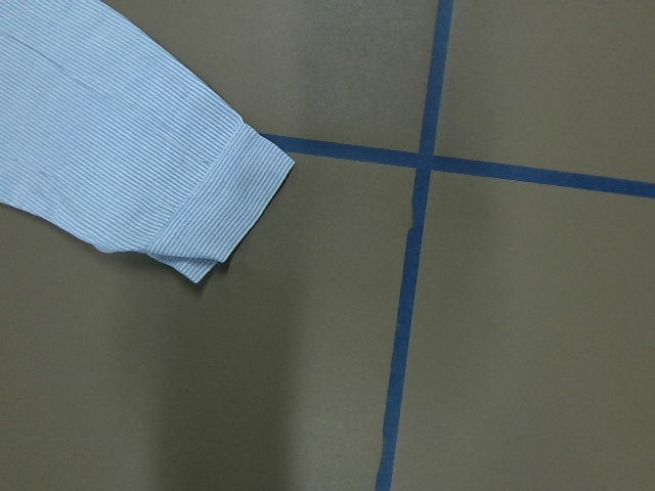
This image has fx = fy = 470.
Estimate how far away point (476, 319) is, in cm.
31.1
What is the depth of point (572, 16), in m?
0.316
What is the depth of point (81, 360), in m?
0.311
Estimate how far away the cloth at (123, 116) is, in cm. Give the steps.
True size: about 13.5 cm
Edge pixels: (51, 221), (168, 53)
Size in the image = sqrt((168 - 51)^2 + (221 - 53)^2) = 205 px
Distance from the camera = focal length * true size / size in the image = 470 * 13.5 / 205 = 31.0 cm
